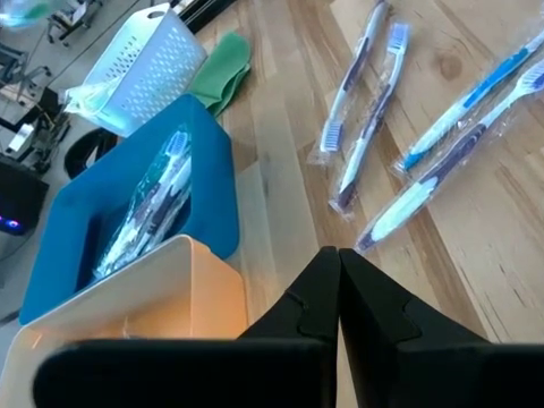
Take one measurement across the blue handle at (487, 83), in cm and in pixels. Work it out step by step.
Real size ~ 6.0 cm
Opposite edges: (463, 105), (527, 49)
Apparent size = sqrt((527 - 463)**2 + (105 - 49)**2) = 85 px
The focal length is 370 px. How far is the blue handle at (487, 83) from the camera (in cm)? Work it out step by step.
Depth = focal length * real size / apparent size = 370 * 6.0 / 85 = 26.1 cm
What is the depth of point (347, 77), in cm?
35.1
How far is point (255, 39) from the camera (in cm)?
51.1
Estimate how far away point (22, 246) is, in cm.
306.3
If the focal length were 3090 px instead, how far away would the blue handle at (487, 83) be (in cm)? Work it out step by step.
Depth = focal length * real size / apparent size = 3090 * 6.0 / 85 = 218.1 cm
